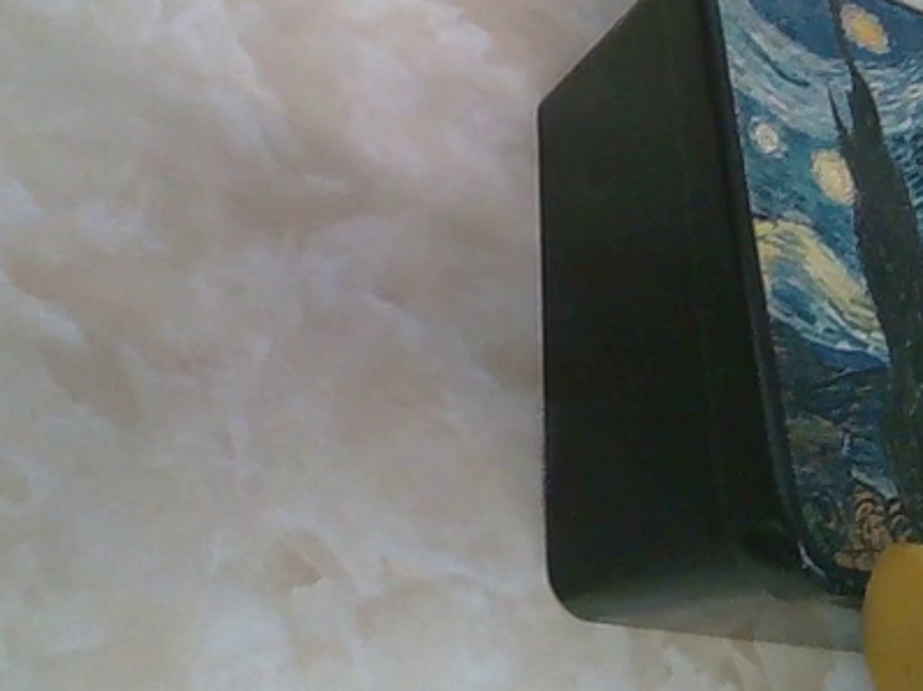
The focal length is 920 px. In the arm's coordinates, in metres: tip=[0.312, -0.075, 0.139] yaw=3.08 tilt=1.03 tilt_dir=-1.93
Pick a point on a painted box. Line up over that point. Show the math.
Painted box: at (854, 244)
Where the gripper would land: (150, 673)
Error right in the image ≈ 0.134 m
Error up in the image ≈ 0.092 m
Image right, in the arm's axes = (cos(yaw), sin(yaw)) = (cos(3.08), sin(3.08)) = (-0.998, 0.062)
Image up, in the arm's axes = (-sin(yaw), cos(yaw)) = (-0.062, -0.998)
Move = error right · image right + error up · image up = 0.134 · (-0.998, 0.062) + 0.092 · (-0.062, -0.998) = (-0.139, -0.084) m
Goal = tip + move = (0.312, -0.075) + (-0.139, -0.084) = (0.173, -0.159) m
Distance to move = √((-0.139)² + (-0.084)²) = 0.162 m
Already lined up (within 0.02 m)? 0.162 ≥ 0.02, so no
